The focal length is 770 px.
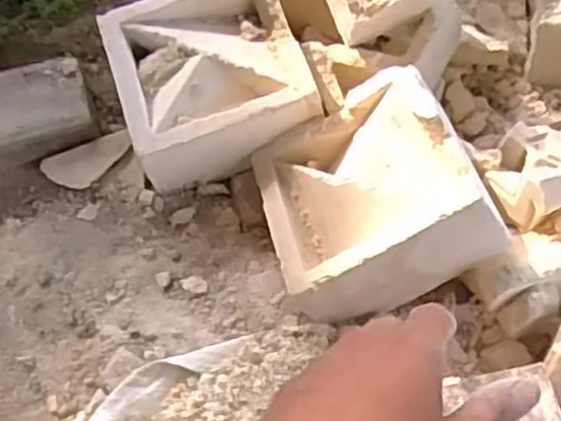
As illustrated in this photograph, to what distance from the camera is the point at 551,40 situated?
0.912m

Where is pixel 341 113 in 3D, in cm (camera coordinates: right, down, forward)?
(6.4, -10.2, 80.8)

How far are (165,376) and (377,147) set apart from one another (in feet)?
0.996

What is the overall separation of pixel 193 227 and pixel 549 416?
16.35 inches

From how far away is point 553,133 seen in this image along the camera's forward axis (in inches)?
33.67

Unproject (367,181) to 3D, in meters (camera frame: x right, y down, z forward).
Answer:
(0.085, -0.029, 0.746)

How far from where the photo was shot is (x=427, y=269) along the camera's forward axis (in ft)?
2.308

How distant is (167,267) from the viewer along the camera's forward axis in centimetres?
81.6

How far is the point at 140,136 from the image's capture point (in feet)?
2.635

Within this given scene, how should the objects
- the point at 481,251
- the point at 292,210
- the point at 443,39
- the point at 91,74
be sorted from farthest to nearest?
1. the point at 91,74
2. the point at 443,39
3. the point at 292,210
4. the point at 481,251

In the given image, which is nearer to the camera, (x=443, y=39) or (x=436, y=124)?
(x=436, y=124)

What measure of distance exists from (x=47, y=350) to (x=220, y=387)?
195mm

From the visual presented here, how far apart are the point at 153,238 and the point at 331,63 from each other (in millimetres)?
280

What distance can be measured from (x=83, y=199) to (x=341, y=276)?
326mm

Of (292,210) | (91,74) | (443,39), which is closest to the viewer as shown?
(292,210)

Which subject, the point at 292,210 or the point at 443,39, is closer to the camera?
the point at 292,210

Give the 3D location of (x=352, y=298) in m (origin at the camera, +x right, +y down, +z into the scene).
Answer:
(0.068, 0.084, 0.722)

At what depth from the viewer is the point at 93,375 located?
73.4 centimetres

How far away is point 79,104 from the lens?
0.879 metres

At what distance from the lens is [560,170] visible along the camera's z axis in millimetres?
809

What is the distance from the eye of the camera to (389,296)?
725 millimetres

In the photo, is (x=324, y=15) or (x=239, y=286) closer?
(x=239, y=286)

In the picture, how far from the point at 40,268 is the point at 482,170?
0.486 meters
